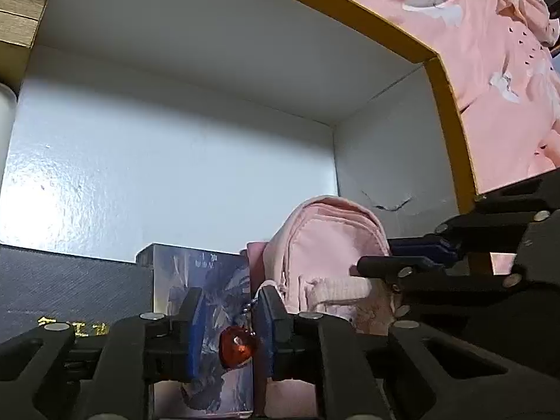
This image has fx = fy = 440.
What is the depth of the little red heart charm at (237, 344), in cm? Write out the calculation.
Real size ≈ 2.2 cm
Opposite edges: (237, 325), (237, 368)
Apparent size = 368 - 325 = 43 px
Distance = focal length × real size / apparent size = 440 × 2.2 / 43 = 22.5 cm
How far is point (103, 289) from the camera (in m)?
0.182
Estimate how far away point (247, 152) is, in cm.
29.3
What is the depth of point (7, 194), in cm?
20.5
